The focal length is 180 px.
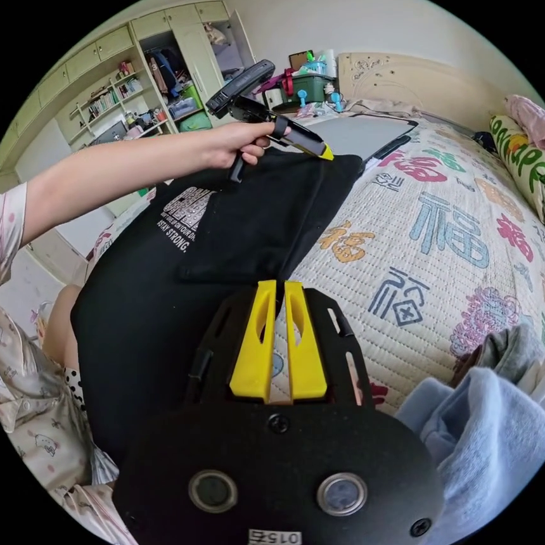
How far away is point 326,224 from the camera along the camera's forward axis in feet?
0.941

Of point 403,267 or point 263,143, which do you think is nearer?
point 403,267

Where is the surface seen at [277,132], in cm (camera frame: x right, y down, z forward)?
(0.7, -28.2, 30.5)

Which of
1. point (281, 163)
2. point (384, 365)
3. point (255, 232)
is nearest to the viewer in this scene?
point (384, 365)

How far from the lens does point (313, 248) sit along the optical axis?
10.49 inches

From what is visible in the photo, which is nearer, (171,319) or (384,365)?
(384,365)

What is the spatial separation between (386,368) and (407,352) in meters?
0.030

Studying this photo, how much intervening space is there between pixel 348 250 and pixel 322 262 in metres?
0.043

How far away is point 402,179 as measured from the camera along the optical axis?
326 mm

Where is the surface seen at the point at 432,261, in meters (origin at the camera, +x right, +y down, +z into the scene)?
(0.230, -0.021, 0.198)

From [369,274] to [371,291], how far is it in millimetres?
26

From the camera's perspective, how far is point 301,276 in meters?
0.240

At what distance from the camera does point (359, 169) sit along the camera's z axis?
35.9cm

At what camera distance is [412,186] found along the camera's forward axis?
305 millimetres

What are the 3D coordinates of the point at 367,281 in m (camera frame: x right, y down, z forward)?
(0.120, 0.010, 0.210)

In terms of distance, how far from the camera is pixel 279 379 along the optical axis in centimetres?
17.1

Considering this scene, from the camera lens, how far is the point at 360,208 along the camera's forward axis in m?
0.294

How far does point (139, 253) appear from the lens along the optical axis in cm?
38.1

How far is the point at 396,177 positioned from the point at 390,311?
348 mm

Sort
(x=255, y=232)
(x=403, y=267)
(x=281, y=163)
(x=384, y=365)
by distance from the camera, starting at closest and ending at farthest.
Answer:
(x=384, y=365)
(x=403, y=267)
(x=255, y=232)
(x=281, y=163)

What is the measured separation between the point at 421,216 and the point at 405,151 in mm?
391

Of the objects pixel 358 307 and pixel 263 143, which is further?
pixel 263 143

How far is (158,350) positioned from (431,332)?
35.9cm
